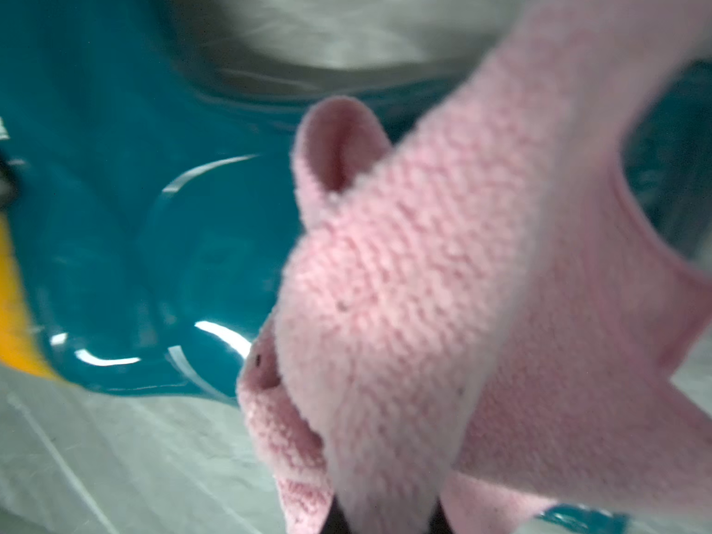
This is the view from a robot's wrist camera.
Let me check the distance from pixel <125, 242> to pixel <85, 110>. Report lengths in cm. Roughly is fine.
4cm
Is the distance from the camera to pixel <230, 425> greater than the distance to pixel <361, 51>? Return a boolean.
true
Depth of pixel <211, 215> from the viewer (cm)? Roughly is fine.
12cm
Tell me how far into the scene pixel <85, 110> sits, measured from the camera. Report lengths in cm. Roughly is fine.
11cm
Give me the depth of pixel <342, 23>. Report lengths in cm. Roughly is fine.
13cm
Tell me the distance between pixel <230, 425> and pixel <342, 23>. Report lengths in cm. Roughly is fine.
20cm
